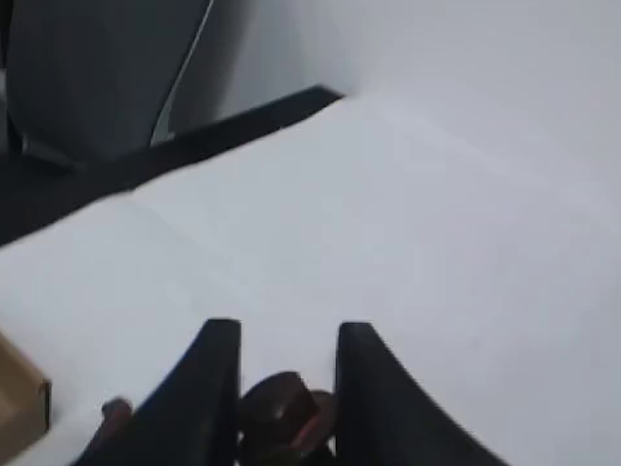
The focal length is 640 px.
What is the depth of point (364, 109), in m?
0.860
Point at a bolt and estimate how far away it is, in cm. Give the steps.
Location: (284, 420)
Edges: (240, 464), (329, 450)
Size in the image = sqrt((329 - 240)^2 + (464 - 450)^2) = 90 px
True size ≈ 1.6 cm
Distance = focal length * true size / size in the image = 640 * 1.6 / 90 = 11.4 cm
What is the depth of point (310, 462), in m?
0.113
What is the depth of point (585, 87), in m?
0.703
